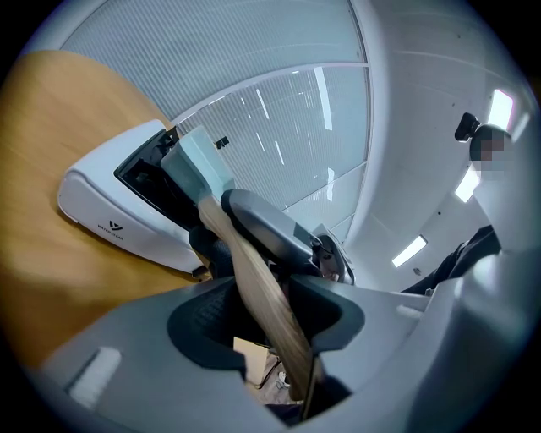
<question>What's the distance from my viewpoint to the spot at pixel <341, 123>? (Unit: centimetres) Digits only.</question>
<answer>88.6</answer>
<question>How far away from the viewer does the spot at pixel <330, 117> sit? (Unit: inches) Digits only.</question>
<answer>32.5</answer>
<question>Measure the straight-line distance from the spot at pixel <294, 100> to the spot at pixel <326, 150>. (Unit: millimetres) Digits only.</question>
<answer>527</answer>
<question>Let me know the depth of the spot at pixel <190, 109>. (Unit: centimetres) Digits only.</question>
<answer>50.5</answer>
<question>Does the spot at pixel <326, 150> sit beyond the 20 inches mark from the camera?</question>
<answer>Yes</answer>
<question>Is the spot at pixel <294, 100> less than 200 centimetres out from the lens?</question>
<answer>Yes</answer>
